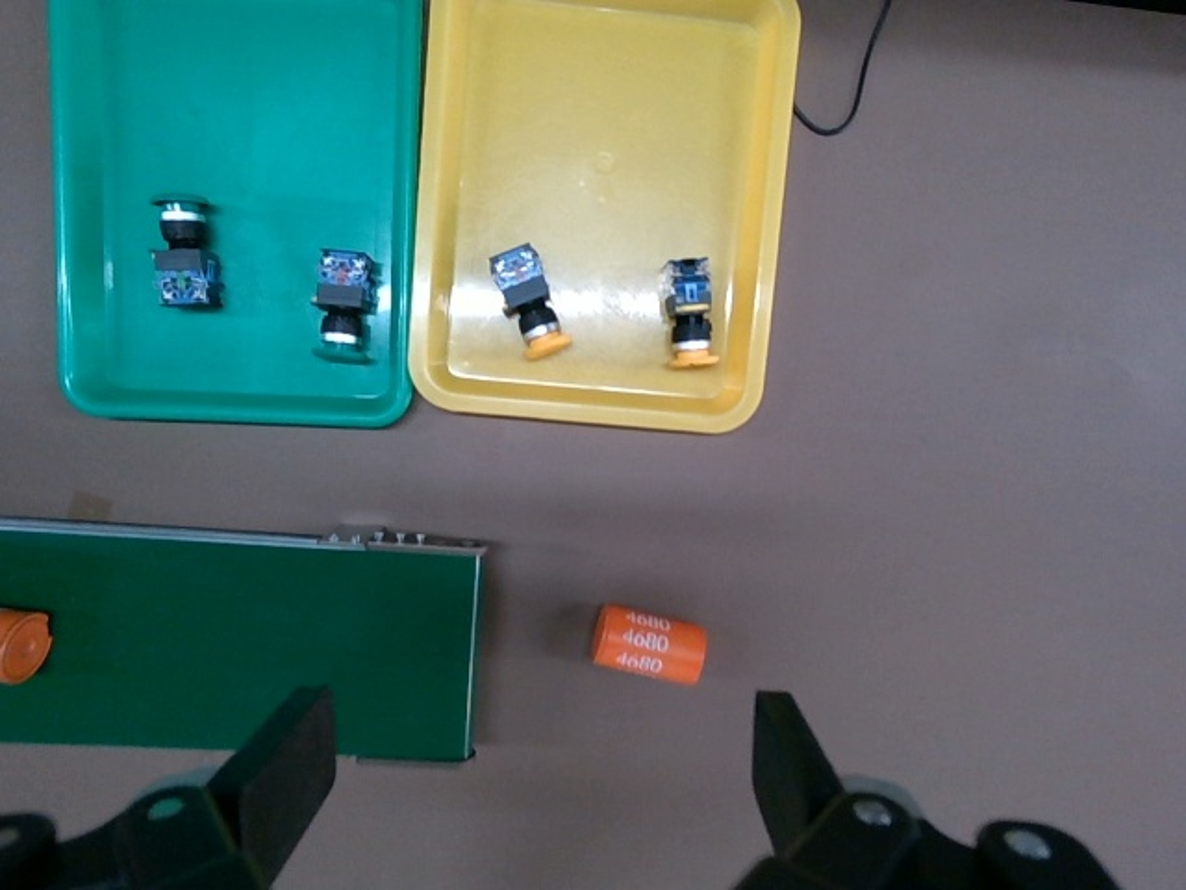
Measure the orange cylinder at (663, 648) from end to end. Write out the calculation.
Actual span ~ 8.4 cm
Opposite edges: (596, 632), (702, 658)
Span in pixels = sqrt((702 - 596)**2 + (658 - 632)**2) = 109 px
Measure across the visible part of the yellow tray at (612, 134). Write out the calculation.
Actual span ~ 26.4 cm
Opposite edges: (419, 191), (779, 219)
Span in pixels = sqrt((779 - 419)**2 + (219 - 191)**2) = 361 px
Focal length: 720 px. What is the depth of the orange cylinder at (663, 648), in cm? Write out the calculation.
Distance from the camera = focal length * actual span / span in pixels = 720 * 8.4 / 109 = 55.5 cm
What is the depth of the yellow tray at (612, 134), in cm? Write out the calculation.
Distance from the camera = focal length * actual span / span in pixels = 720 * 26.4 / 361 = 52.7 cm
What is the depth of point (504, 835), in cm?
58.9
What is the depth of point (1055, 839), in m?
0.095
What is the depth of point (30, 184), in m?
0.522
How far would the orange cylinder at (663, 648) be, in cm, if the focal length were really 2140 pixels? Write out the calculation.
Distance from the camera = focal length * actual span / span in pixels = 2140 * 8.4 / 109 = 164.9 cm
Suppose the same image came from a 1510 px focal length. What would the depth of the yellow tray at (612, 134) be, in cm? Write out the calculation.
Distance from the camera = focal length * actual span / span in pixels = 1510 * 26.4 / 361 = 110.4 cm
